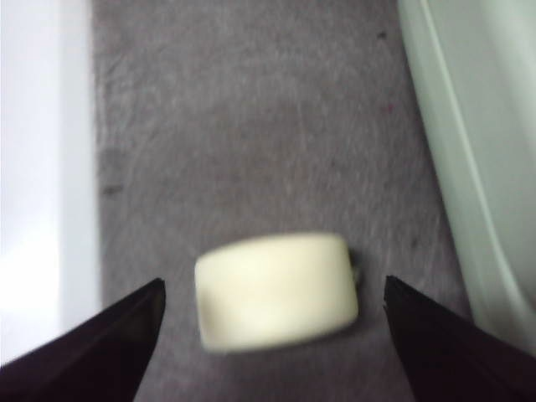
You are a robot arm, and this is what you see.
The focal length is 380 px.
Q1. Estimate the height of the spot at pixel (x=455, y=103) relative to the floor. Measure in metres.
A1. 0.057

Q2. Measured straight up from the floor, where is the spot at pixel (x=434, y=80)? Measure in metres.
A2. 0.049

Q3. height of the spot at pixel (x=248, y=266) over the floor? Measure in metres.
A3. 0.036

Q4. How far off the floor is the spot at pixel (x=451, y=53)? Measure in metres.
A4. 0.063

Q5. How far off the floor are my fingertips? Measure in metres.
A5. 0.048

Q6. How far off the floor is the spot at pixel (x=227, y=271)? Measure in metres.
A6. 0.033

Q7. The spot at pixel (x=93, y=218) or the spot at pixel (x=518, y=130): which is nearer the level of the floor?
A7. spot at pixel (x=93, y=218)

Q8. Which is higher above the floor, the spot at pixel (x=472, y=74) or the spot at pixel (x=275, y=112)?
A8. spot at pixel (x=472, y=74)

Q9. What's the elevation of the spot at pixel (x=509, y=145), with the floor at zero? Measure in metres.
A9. 0.074

